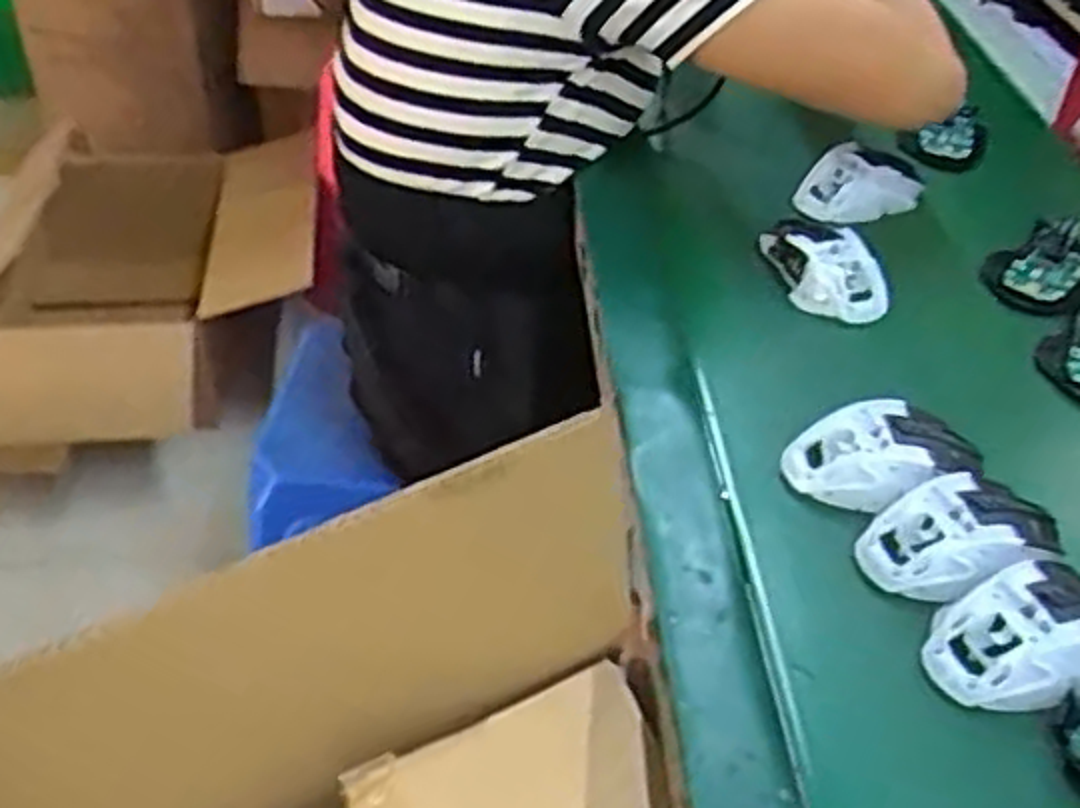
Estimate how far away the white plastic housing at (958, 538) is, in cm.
61.6
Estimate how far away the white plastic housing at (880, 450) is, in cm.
66.4
